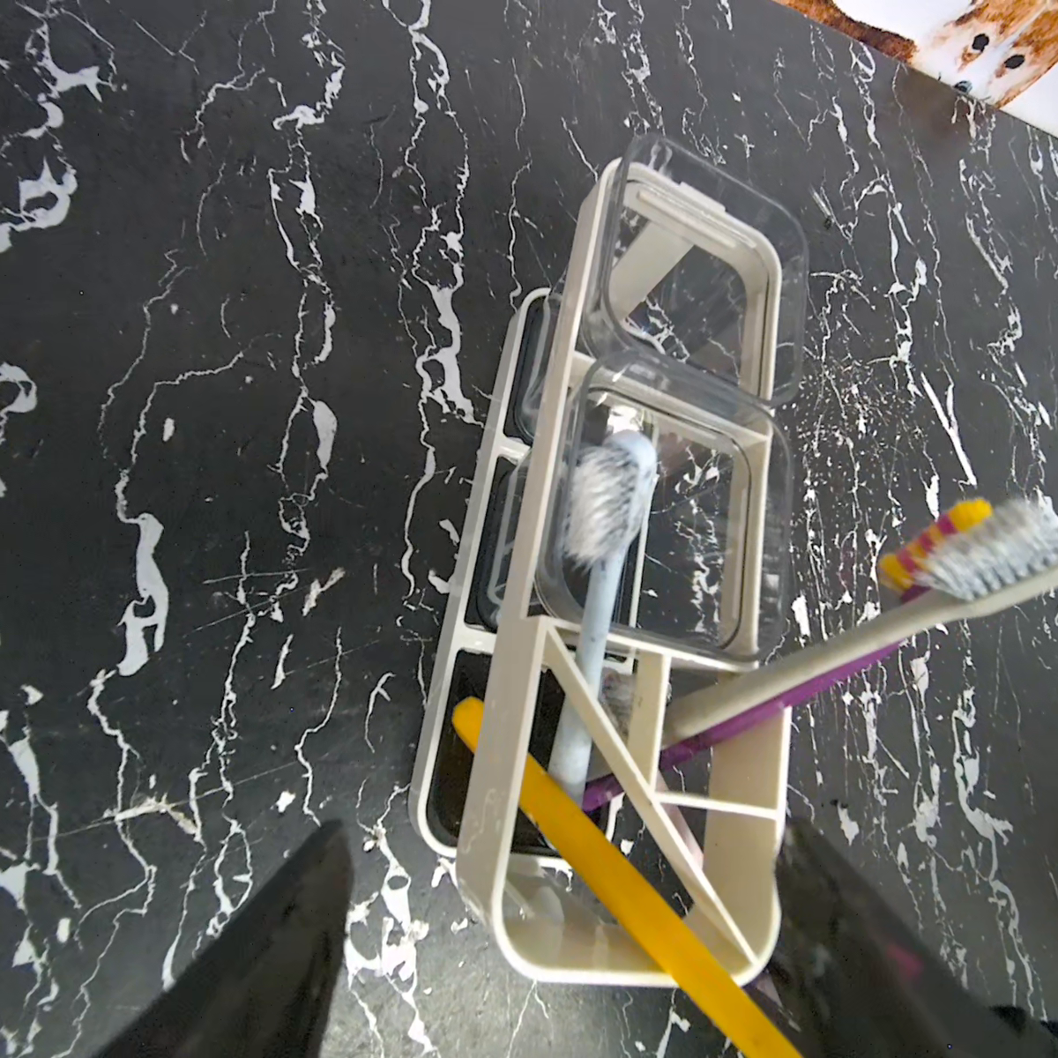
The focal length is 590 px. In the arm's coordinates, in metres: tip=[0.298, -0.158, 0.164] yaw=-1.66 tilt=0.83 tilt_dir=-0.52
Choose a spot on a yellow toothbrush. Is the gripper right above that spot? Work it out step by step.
Yellow toothbrush: pixel (601, 865)
Spot straight below the gripper: (404, 756)
Offset right in the picture ≈ 0.035 m
Offset up in the picture ≈ -0.018 m
Picture right, in the arm's axes = (cos(yaw), sin(yaw)) = (cos(-1.66), sin(-1.66)) = (-0.089, -0.996)
Picture up, in the arm's axes = (-sin(yaw), cos(yaw)) = (0.996, -0.089)
Move = offset right × picture right + offset up × picture up = 0.035 × (-0.089, -0.996) + (-0.018) × (0.996, -0.089) = (-0.021, -0.033) m
Target = tip + move = (0.298, -0.158) + (-0.021, -0.033) = (0.277, -0.191) m
Length of the move = √((-0.021)² + (-0.033)²) = 0.039 m
Lined up (within 0.02 m)? 0.039 ≥ 0.02, so no
